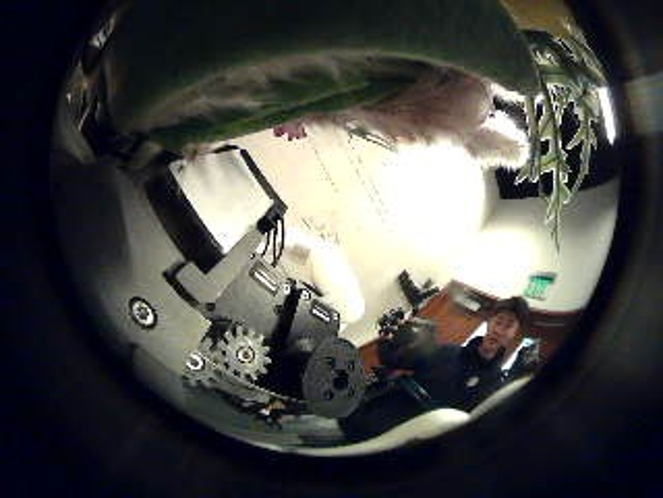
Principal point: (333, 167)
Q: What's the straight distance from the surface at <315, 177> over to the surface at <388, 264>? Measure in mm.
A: ~874mm.
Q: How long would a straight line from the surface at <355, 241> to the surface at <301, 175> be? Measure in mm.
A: ~618mm.
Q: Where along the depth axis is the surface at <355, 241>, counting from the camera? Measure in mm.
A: ~1064mm.
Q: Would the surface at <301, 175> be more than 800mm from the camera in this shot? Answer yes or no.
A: Yes.
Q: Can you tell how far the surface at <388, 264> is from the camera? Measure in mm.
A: ~1054mm.
